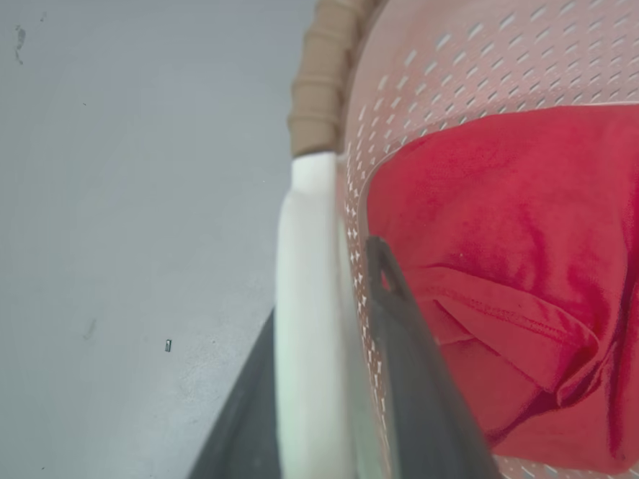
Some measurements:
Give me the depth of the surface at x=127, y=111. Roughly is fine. The surface at x=127, y=111 sits about 35 centimeters away.
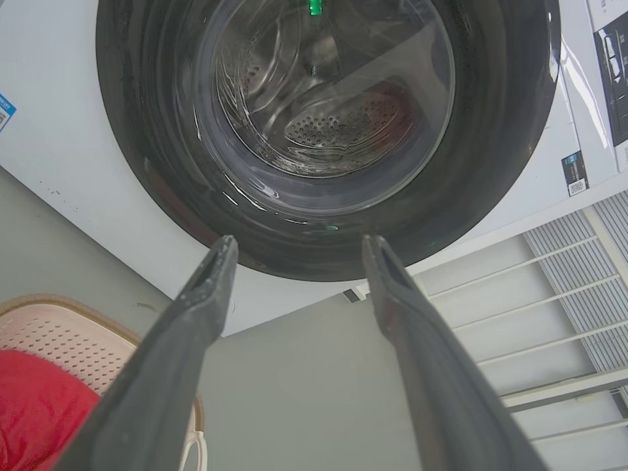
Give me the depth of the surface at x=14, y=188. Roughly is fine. The surface at x=14, y=188 sits about 51 centimeters away.
